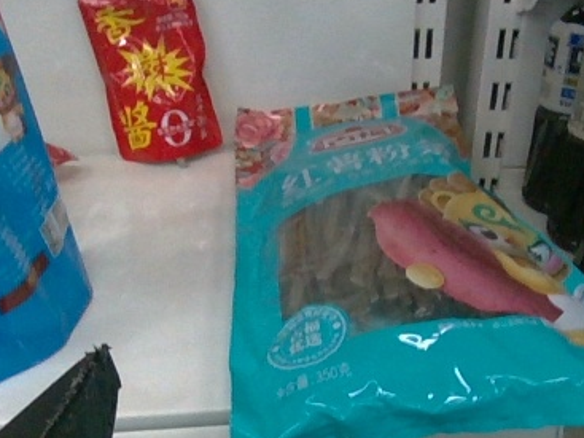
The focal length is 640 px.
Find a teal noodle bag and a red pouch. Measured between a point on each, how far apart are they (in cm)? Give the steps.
Teal noodle bag: at (404, 312), depth ≈ 31.1 cm
Red pouch: at (142, 27), depth ≈ 53.4 cm
Difference in the image plane ≈ 28.4 cm
Depth difference = 53.4 - 31.1 = 22.3 cm
Total distance = sqrt(difference in the image plane^2 + depth difference^2) = sqrt(28.4^2 + 22.3^2) = 36.1 cm
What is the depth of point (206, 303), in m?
0.387
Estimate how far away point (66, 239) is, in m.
0.374
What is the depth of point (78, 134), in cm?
58.6
